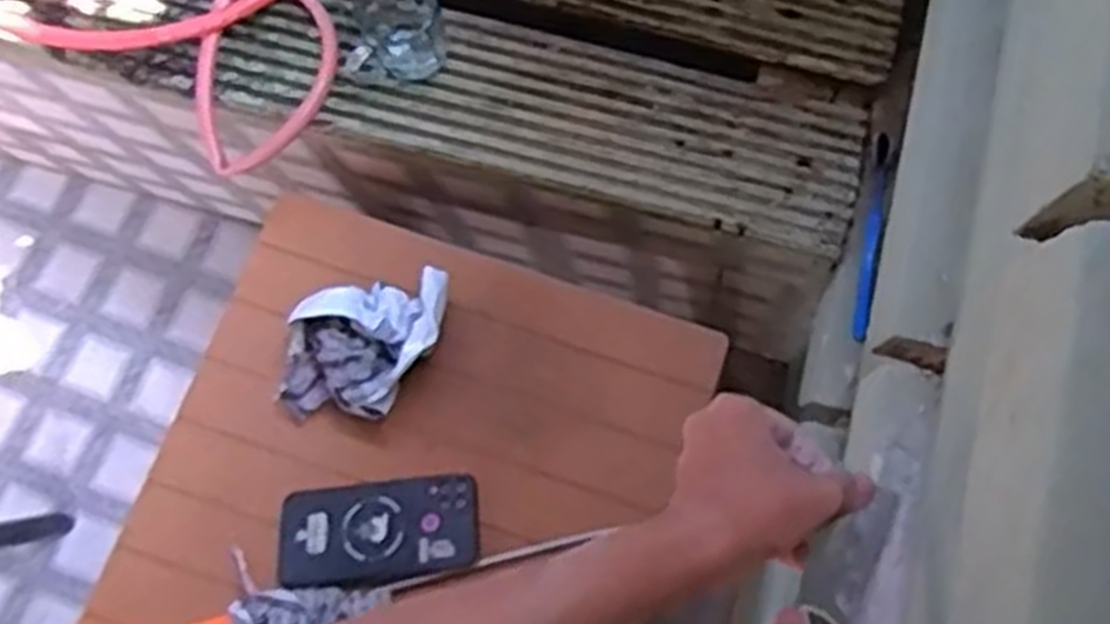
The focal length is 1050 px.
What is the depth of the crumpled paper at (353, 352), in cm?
92.1
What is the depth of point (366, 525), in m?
0.897
